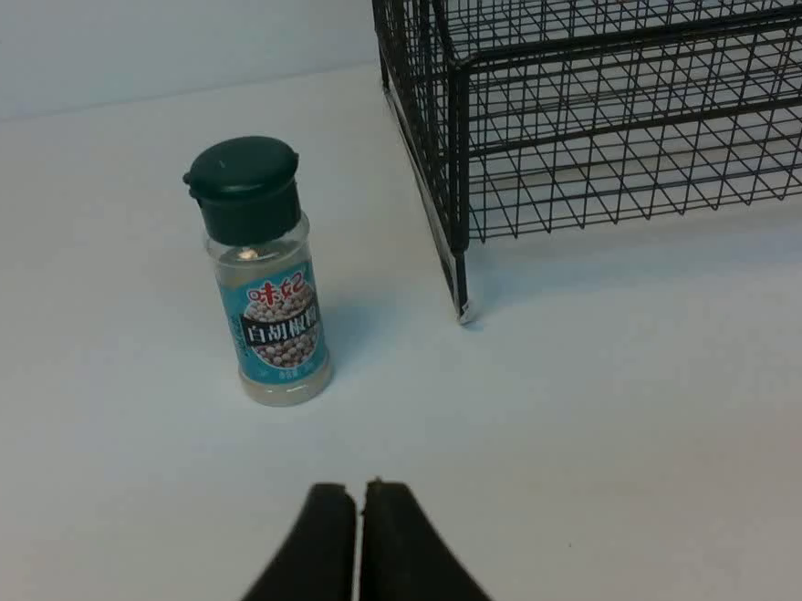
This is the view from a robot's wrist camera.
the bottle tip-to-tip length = 10 cm
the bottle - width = 3 cm
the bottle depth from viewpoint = 27 cm
